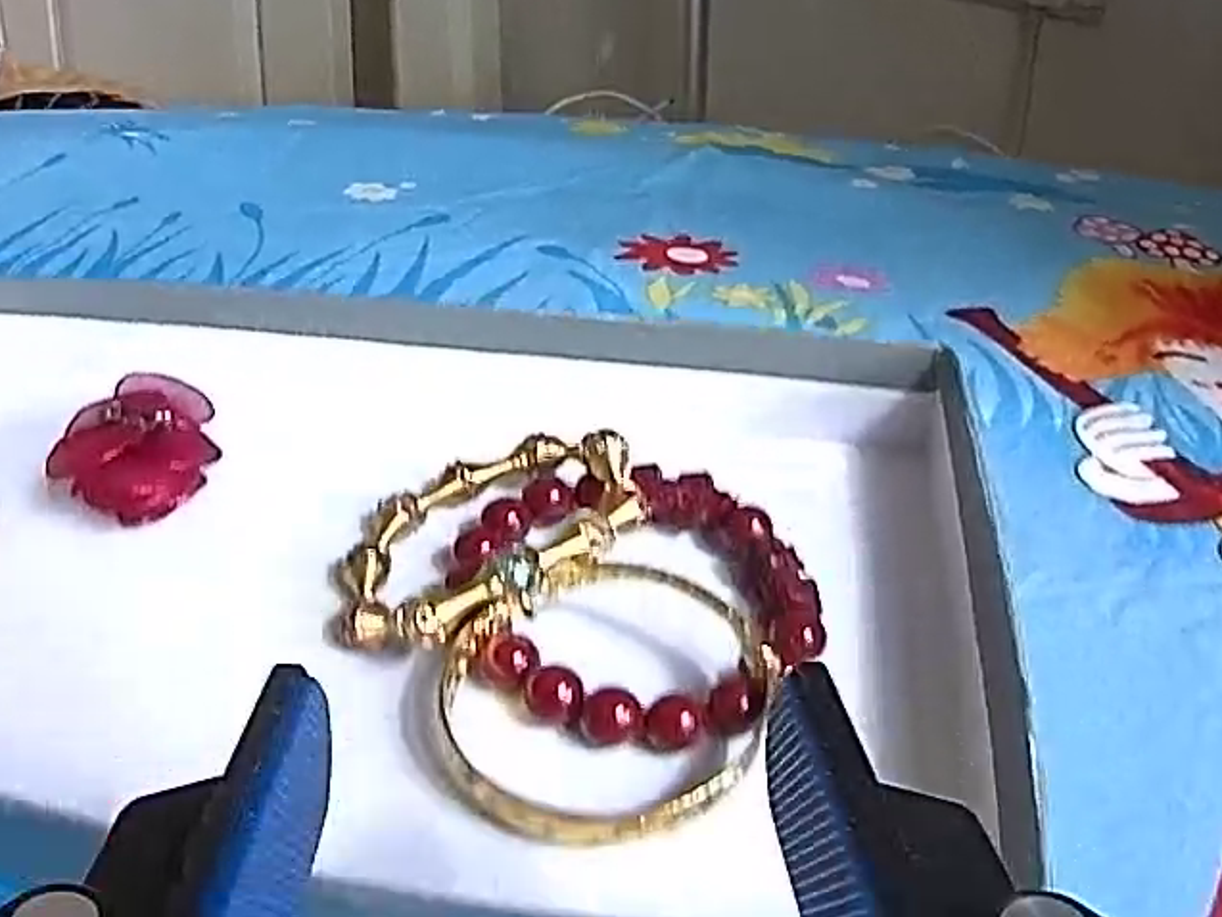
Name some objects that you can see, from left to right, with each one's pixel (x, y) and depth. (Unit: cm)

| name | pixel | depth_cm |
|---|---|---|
| red hair claw clip | [135, 455] | 26.5 |
| gold bracelet | [517, 582] | 22.6 |
| gold bangle | [520, 816] | 19.4 |
| red bead bracelet | [785, 601] | 23.2 |

